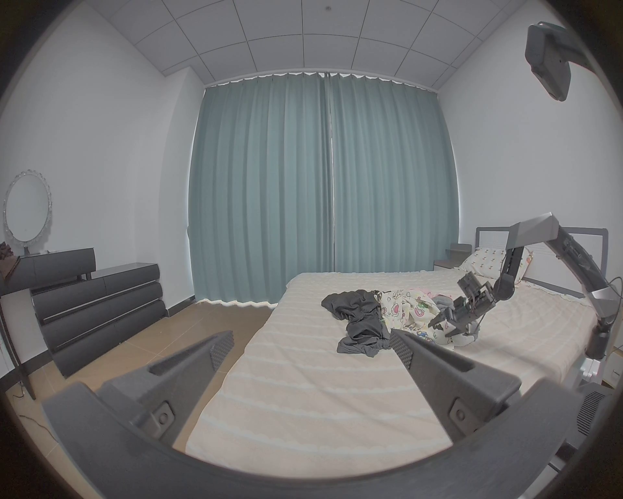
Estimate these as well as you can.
Input: Depth estimate for the spot at pixel column 239, row 136, please.
A: 5.3 ft B: 8.9 ft
Output: A
Input: Is the spot at pixel column 199, row 257 more distant from the camera than 9 ft?
A: No B: Yes
Output: A
Input: Depth reading at the spot at pixel column 433, row 130?
A: 7.4 ft B: 5.2 ft C: 10.4 ft D: 3.7 ft
Output: B
Input: Based on this photo, what's the distance between the spot at pixel column 459, row 250 and the spot at pixel column 287, row 111?
A: 3.7 ft B: 12.8 ft C: 5.5 ft D: 8.4 ft
Output: D
Input: What distance separates the spot at pixel column 287, row 111 from the camera?
A: 5.2 ft B: 14.6 ft C: 8.7 ft D: 3.1 ft
Output: A
